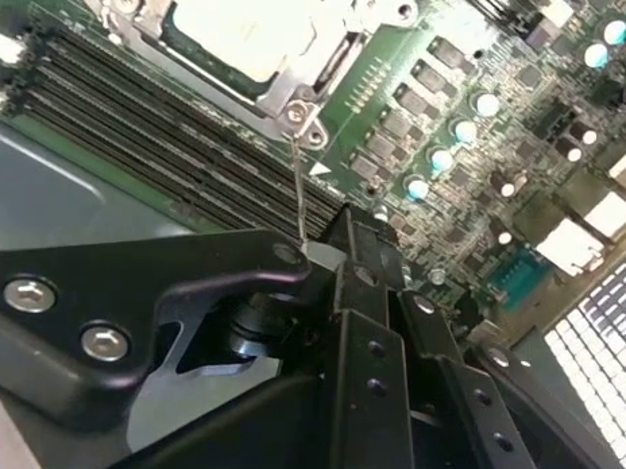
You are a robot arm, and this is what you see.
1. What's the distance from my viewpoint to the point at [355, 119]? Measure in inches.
The point at [355, 119] sits about 8in away.
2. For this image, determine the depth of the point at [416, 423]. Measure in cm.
It's 9cm away.
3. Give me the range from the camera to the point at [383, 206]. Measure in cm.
Roughly 23cm from the viewpoint.
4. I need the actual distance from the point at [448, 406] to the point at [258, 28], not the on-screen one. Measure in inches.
The distance is about 6in.
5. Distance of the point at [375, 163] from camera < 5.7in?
No
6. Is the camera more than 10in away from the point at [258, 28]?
No
